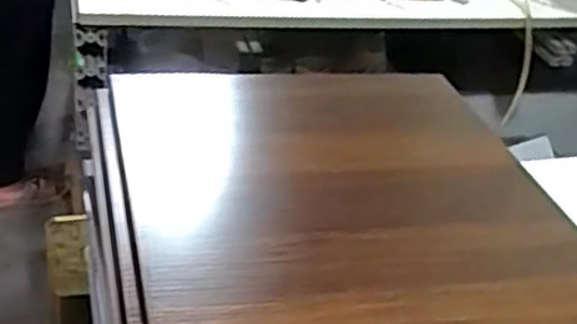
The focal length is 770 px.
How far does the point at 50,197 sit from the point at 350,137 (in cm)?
174.1

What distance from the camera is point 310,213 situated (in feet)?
1.93

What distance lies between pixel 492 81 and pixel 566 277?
1305 millimetres

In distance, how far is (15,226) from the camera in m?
2.01

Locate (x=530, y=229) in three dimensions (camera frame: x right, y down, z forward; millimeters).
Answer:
(185, 52, 608)

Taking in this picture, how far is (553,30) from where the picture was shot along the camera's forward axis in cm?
146.3

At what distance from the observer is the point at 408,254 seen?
55.4 cm

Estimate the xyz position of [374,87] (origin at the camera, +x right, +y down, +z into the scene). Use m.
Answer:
(0.085, -0.074, 0.776)

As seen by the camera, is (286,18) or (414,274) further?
(286,18)

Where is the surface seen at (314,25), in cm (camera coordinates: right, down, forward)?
(4.4, -23.5, 133.8)

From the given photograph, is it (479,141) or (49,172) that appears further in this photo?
(49,172)

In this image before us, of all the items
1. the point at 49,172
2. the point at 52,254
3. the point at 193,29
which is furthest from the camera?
the point at 49,172

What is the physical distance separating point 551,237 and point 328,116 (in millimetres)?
222

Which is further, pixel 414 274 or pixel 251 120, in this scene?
pixel 251 120

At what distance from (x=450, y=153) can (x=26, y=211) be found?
1.83m

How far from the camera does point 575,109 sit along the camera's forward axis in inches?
78.19

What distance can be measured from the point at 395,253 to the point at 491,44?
1248 mm

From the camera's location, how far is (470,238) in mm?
584

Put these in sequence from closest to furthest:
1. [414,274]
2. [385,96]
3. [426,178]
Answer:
[414,274] → [426,178] → [385,96]

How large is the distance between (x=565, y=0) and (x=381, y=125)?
89.4 centimetres

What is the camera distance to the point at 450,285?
21.00 inches

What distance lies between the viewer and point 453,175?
2.194 feet

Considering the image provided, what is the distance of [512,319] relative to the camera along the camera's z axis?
52.1 cm
